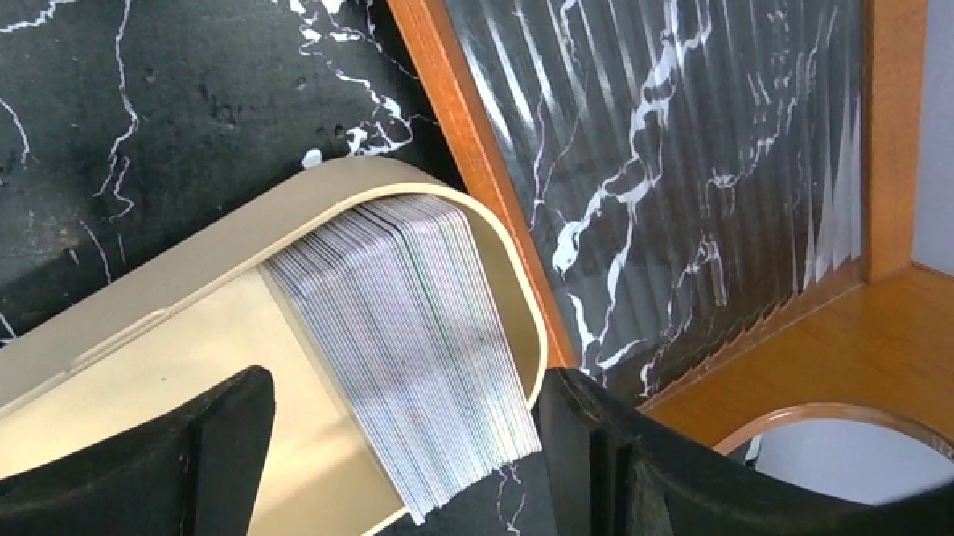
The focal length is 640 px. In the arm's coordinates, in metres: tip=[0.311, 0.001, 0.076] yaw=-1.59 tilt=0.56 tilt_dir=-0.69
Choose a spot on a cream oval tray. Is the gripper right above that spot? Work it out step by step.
Cream oval tray: pixel (158, 359)
Going straight down, the gripper lands at: (393, 358)
Error right in the picture ≈ -0.057 m
Error up in the picture ≈ -0.017 m
Picture right, in the arm's axes = (cos(yaw), sin(yaw)) = (cos(-1.59), sin(-1.59)) = (-0.019, -1.000)
Picture up, in the arm's axes = (-sin(yaw), cos(yaw)) = (1.000, -0.019)
Move = error right * picture right + error up * picture up = -0.057 * (-0.019, -1.000) + (-0.017) * (1.000, -0.019) = (-0.016, 0.057) m
Goal = tip + move = (0.311, 0.001) + (-0.016, 0.057) = (0.295, 0.058) m
Distance to move = sqrt((-0.016)^2 + 0.057^2) = 0.059 m
Lined up (within 0.02 m)? 0.059 >= 0.02, so no
